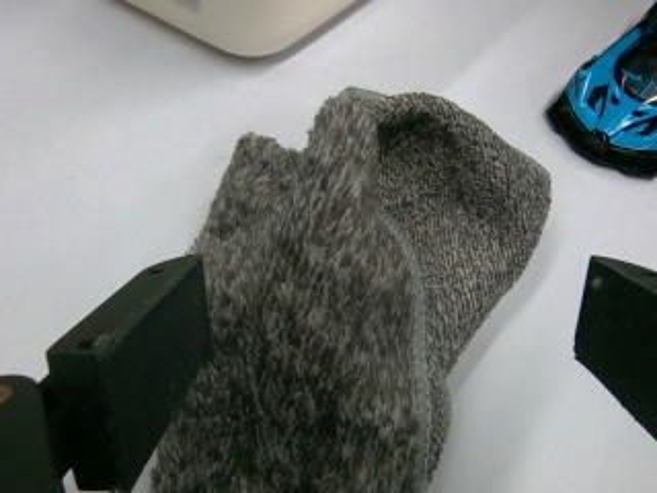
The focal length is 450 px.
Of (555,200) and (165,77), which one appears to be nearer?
(555,200)

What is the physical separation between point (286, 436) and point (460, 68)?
24.1 centimetres

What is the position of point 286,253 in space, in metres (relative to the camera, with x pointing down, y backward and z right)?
(0.002, -0.123, -0.011)

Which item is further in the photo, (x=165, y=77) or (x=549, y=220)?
(x=165, y=77)

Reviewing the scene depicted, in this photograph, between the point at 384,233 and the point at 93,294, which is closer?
the point at 384,233

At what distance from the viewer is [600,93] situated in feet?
0.749

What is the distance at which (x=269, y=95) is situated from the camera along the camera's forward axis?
254mm

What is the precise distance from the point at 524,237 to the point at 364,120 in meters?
0.084

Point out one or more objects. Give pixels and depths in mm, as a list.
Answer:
- grey cloth (370, 278): 127 mm

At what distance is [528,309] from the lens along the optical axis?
0.601 ft

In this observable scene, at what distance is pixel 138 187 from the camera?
0.216 meters

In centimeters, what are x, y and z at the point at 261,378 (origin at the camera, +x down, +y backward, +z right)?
(3.4, -11.6, -1.7)

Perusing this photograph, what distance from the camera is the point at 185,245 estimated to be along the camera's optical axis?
0.199 m

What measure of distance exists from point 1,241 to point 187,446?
0.142m

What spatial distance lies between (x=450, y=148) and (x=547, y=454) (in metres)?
0.120

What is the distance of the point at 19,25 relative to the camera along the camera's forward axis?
0.285 metres

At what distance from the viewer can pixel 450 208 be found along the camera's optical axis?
18.6 cm

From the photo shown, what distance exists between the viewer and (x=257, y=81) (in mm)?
261
